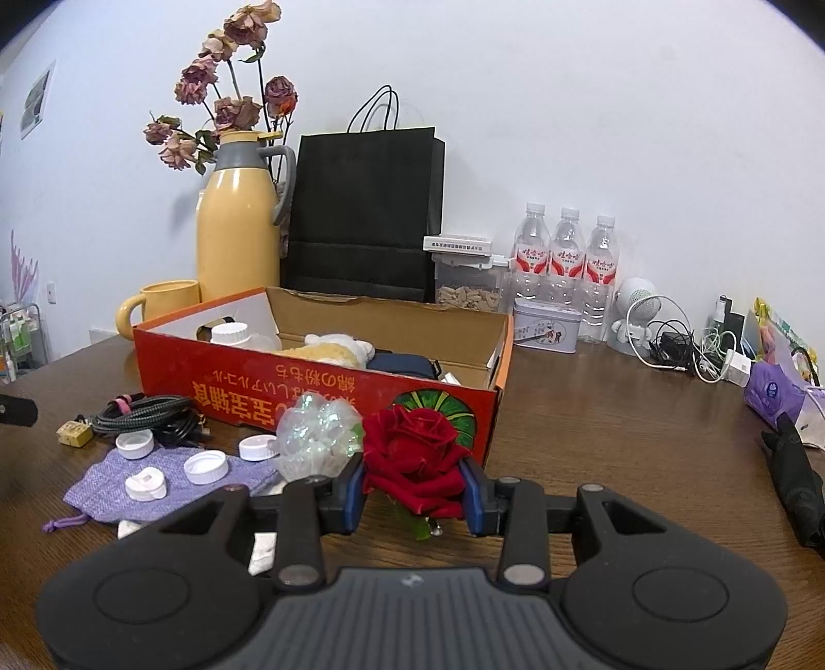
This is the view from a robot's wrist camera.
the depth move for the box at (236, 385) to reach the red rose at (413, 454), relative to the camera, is closer
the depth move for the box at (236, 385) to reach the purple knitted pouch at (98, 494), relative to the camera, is closer
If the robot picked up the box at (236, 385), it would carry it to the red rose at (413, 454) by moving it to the right in the frame.
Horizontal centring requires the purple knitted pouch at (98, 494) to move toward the right.
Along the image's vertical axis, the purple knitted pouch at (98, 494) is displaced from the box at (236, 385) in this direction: down.
